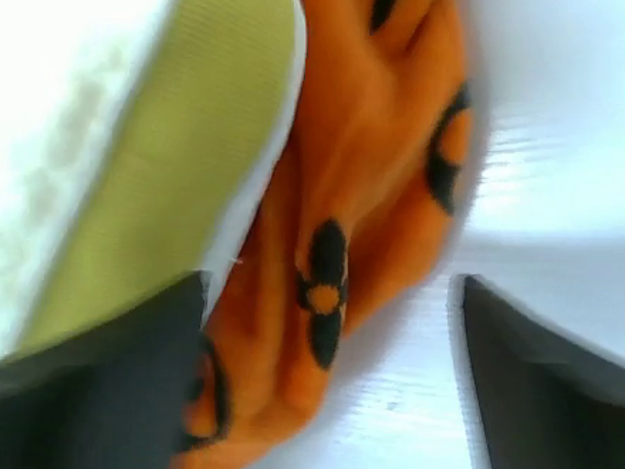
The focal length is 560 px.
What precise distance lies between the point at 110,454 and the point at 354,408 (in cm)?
19.7

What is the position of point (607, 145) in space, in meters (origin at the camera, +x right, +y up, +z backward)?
(0.110, 0.033, -0.205)

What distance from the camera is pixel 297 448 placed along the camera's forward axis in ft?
0.969

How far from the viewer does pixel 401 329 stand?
0.258m

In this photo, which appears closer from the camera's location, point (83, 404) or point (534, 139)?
point (83, 404)

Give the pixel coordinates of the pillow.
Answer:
[41,118]

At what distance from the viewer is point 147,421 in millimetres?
106

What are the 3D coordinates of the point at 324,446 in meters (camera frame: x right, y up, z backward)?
(0.007, -0.105, -0.287)

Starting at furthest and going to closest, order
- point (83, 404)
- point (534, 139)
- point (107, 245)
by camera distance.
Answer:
point (534, 139) → point (107, 245) → point (83, 404)

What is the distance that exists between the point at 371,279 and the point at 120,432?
15.6 cm

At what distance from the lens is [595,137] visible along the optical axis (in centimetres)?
20.7

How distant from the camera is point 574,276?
21.6 cm

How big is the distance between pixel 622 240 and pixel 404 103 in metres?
0.097

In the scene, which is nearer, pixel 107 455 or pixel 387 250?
pixel 107 455

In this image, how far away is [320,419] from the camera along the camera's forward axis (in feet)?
0.938

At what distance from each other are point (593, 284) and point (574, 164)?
0.047 m

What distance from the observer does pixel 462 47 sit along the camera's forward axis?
0.227 meters

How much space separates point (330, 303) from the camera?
218 millimetres
